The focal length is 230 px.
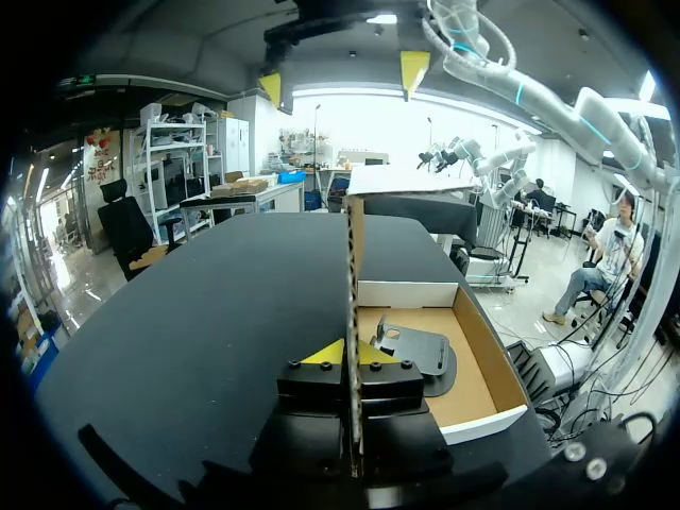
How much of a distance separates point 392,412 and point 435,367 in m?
0.15

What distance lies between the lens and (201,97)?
2.42 m

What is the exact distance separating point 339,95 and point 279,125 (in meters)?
1.45

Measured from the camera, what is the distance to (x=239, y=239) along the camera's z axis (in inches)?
21.26

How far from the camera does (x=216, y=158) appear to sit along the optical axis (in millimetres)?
2949

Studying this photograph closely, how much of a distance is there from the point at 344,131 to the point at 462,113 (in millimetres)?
2574

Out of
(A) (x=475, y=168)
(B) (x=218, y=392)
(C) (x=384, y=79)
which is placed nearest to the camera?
(B) (x=218, y=392)

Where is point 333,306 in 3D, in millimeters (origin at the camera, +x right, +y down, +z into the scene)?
(-23, 62, 310)

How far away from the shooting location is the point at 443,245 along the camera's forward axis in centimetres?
137.4

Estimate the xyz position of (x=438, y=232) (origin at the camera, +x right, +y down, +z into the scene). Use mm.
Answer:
(509, -175, 1213)

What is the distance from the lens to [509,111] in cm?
286.2

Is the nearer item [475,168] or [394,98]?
[475,168]

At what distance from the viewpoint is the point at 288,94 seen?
0.477 feet

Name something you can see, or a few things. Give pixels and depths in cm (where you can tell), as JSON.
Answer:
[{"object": "open box", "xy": [403, 293], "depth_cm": 28.8}, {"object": "lid", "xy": [352, 276]}, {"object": "stand", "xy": [415, 352], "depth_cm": 20.2}]

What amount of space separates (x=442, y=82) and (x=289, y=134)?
334.5 centimetres

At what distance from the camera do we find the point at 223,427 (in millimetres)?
134

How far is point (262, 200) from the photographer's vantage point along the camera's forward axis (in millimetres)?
1402

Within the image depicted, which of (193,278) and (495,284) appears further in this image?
(495,284)
